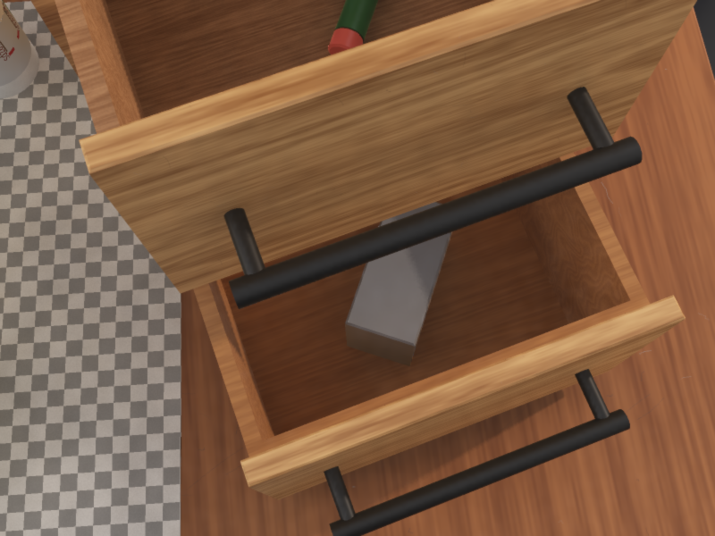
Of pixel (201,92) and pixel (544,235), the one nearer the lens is pixel (201,92).
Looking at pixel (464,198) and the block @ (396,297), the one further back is the block @ (396,297).
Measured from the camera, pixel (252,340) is 0.512 meters away.
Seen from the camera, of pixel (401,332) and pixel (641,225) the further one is pixel (641,225).
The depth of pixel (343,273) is 0.525 meters.
